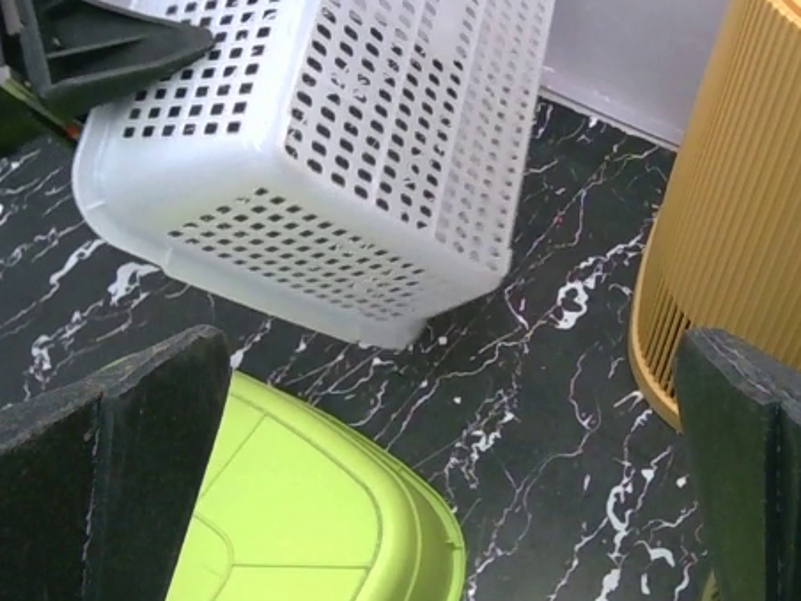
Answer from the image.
(1) Say whether the arm needs to shift left or right to align with the basket at (305,172). Tell me briefly.
Solution: Hmm, left.
(2) How far ahead of the fingertips is the basket at (305,172), measured along the gripper's pointing direction in centimeters? Tell me briefly.
Solution: 16.2 centimetres in the pointing direction.
